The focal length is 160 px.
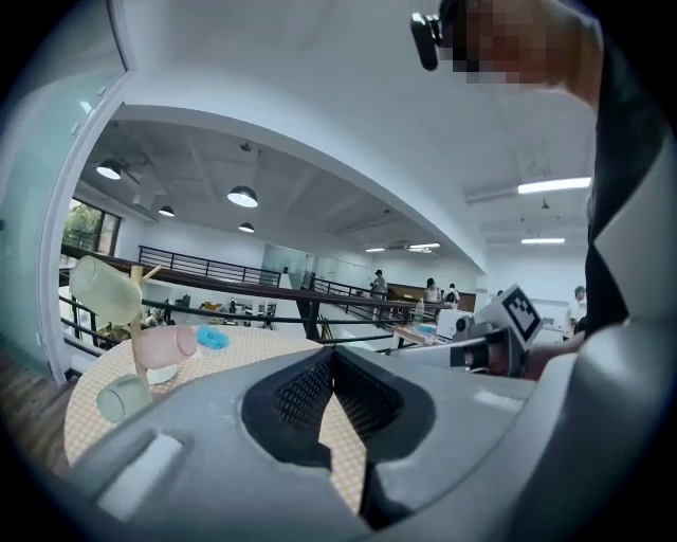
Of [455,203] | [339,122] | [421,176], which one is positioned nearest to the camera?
[339,122]

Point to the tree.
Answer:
[136, 345]

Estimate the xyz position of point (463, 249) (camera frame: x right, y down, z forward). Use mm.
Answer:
(2769, -395, 2844)

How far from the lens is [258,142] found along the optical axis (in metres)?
1.09

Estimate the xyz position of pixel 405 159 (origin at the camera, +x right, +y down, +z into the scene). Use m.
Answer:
(0.981, -1.476, 1.824)

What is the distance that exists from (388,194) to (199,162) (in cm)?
465.6

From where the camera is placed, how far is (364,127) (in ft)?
4.79

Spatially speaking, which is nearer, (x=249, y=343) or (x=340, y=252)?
(x=249, y=343)

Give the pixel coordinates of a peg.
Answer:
[136,277]

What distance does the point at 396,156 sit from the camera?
171.5 cm

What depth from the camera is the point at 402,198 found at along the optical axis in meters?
1.72

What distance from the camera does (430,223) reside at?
212.3 centimetres

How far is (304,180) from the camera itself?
4.03m

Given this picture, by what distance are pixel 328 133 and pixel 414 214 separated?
1.45 meters

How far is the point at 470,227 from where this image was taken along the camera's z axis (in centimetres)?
319.0

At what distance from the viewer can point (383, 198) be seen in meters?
1.77

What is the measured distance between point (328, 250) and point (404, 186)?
540.1cm

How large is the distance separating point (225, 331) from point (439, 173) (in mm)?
3621

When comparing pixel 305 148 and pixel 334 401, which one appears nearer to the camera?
pixel 334 401
